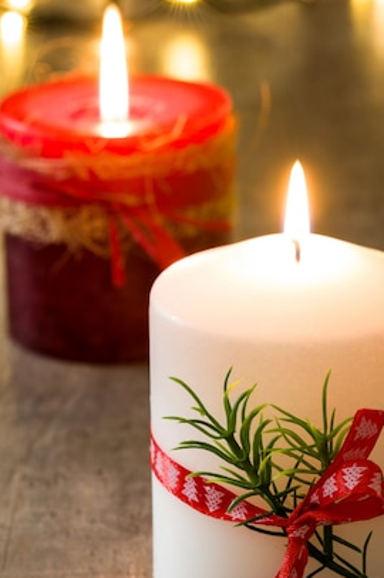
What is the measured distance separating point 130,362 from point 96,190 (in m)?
0.15

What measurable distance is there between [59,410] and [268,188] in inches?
19.3

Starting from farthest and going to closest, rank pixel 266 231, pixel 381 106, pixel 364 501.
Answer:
pixel 381 106, pixel 266 231, pixel 364 501

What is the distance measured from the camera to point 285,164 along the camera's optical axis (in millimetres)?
1590

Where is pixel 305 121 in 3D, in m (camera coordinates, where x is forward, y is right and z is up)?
(1.71, 0.13, 0.19)

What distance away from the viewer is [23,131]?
1.11 m

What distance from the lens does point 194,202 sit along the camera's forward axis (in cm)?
113

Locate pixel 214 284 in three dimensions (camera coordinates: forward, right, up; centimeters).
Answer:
(78, 1, 0)

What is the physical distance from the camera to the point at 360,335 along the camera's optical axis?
74 cm

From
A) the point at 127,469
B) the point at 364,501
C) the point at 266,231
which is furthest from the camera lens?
the point at 266,231

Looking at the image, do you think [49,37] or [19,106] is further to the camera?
[49,37]

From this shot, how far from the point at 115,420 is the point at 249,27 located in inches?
42.6

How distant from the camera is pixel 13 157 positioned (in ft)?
3.67

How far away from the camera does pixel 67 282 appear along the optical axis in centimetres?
114

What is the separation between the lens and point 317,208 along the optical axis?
1.45 metres

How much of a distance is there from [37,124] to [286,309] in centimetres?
42

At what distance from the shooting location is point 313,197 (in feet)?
4.87

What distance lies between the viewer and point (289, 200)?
80 centimetres

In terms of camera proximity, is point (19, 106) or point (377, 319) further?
point (19, 106)

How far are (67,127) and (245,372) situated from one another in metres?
0.43

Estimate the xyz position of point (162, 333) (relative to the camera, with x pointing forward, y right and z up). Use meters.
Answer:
(0.77, -0.02, -0.02)

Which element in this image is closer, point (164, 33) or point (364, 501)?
point (364, 501)

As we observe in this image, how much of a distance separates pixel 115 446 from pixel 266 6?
124 cm
